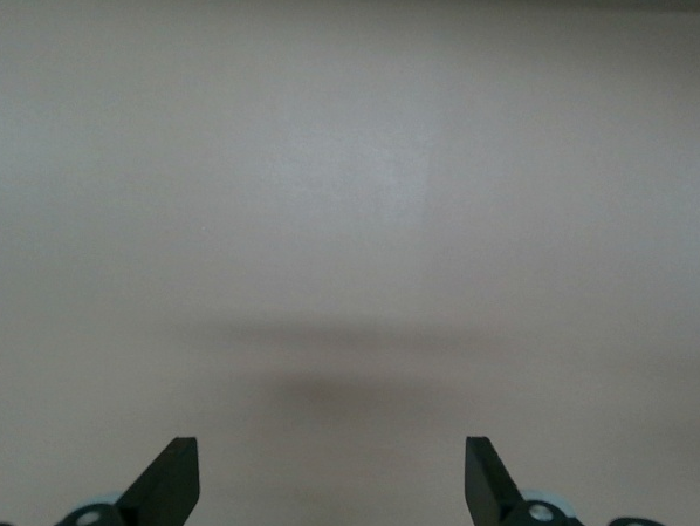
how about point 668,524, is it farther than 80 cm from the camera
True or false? false
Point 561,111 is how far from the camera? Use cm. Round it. Point 561,111 sits about 55 cm away.
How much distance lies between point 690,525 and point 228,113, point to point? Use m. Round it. Looks like 0.80 m.
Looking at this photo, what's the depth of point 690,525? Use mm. It's 579 mm away.
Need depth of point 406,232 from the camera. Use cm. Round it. Its depth is about 56 cm.
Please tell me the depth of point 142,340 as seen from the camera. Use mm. Roughly 577 mm from the viewpoint.
